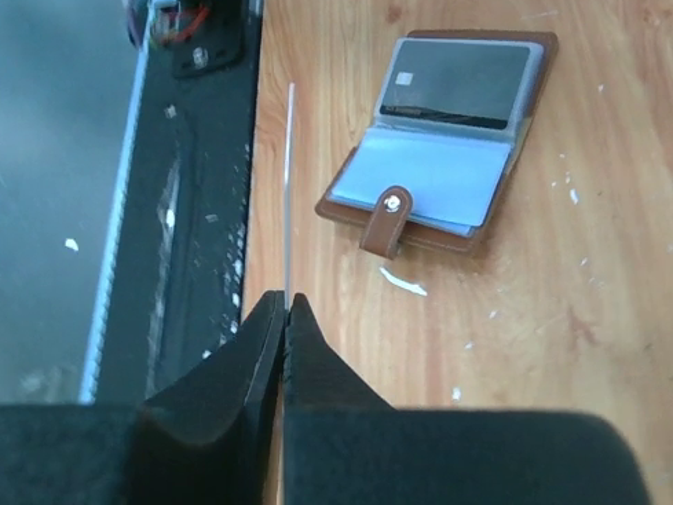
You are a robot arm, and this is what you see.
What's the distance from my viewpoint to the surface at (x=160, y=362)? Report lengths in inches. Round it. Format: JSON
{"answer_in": 16}
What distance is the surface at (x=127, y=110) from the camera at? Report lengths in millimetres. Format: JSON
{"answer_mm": 519}
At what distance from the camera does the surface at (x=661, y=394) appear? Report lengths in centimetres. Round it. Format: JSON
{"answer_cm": 28}
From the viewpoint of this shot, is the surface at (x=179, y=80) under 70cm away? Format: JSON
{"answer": true}
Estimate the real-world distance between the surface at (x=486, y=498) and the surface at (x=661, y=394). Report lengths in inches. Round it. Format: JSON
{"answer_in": 12}
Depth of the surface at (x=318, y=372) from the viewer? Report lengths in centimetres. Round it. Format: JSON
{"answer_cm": 9}
